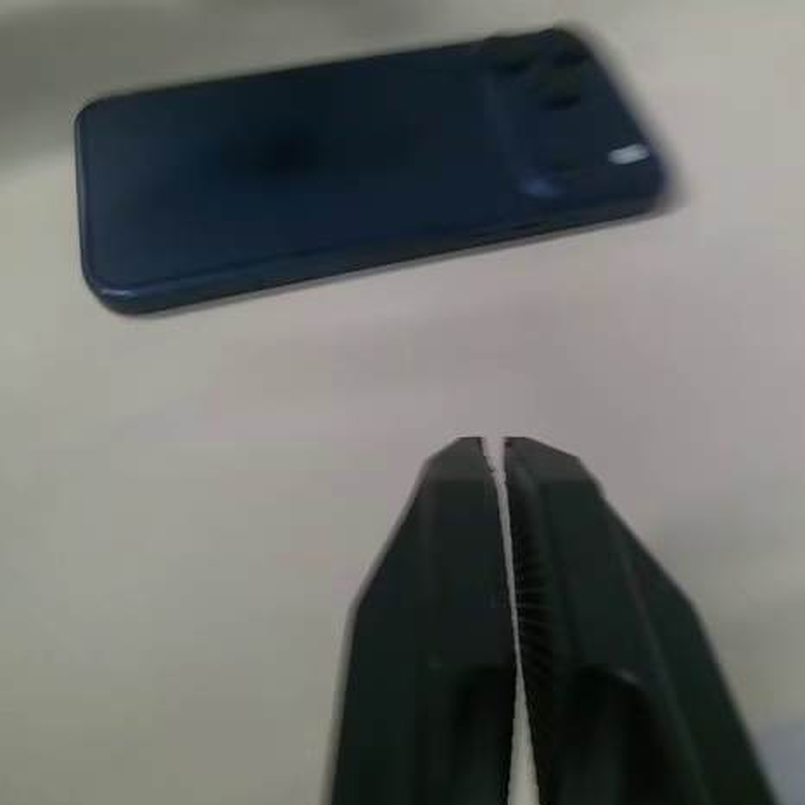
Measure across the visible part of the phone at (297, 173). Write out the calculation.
Actual size ≈ 15.6 cm
Edge pixels: (80, 212), (633, 115)
Size in the image = √((633 − 80)² + (212 − 115)²) = 561 px
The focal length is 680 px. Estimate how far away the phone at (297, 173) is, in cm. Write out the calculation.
Depth = focal length × actual size / size in the image = 680 × 15.6 / 561 = 18.9 cm
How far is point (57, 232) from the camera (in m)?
0.190
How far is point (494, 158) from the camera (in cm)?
18.8
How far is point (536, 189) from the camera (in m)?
0.183
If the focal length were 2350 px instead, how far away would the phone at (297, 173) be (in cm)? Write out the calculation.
Depth = focal length × actual size / size in the image = 2350 × 15.6 / 561 = 65.3 cm
